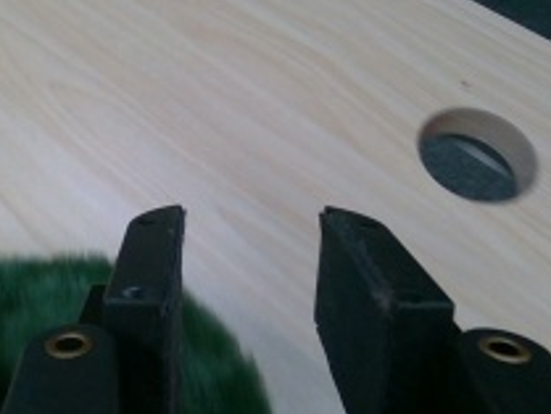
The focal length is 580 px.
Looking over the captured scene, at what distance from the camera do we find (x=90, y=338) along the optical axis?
6.8cm

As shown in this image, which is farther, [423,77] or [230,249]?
[423,77]

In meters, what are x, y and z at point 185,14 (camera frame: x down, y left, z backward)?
(-0.095, 0.045, -0.280)

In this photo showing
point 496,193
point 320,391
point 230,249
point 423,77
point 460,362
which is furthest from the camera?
point 423,77

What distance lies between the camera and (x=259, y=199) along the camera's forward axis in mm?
230

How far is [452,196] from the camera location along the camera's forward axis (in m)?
0.243

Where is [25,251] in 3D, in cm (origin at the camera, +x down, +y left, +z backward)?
(1.7, 9.4, -20.5)

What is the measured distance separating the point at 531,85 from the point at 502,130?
3.0cm

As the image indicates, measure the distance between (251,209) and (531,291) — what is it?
0.107m

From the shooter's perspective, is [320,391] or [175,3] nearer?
[320,391]

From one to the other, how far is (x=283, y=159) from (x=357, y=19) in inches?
3.76

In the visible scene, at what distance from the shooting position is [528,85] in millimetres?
281

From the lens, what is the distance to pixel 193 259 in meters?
0.213

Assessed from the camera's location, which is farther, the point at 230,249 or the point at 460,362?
the point at 230,249

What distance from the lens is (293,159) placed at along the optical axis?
0.242m

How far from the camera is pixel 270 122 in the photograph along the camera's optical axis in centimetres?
25.1

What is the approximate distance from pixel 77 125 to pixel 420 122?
14.9 centimetres

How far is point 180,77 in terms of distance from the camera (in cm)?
25.9

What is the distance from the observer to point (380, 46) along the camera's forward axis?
284 mm

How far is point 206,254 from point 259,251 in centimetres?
2.0

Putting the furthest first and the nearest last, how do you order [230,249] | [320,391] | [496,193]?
1. [496,193]
2. [230,249]
3. [320,391]

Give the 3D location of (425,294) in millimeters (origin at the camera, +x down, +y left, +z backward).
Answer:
(11, -19, -78)

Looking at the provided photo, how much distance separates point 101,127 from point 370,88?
0.399 feet
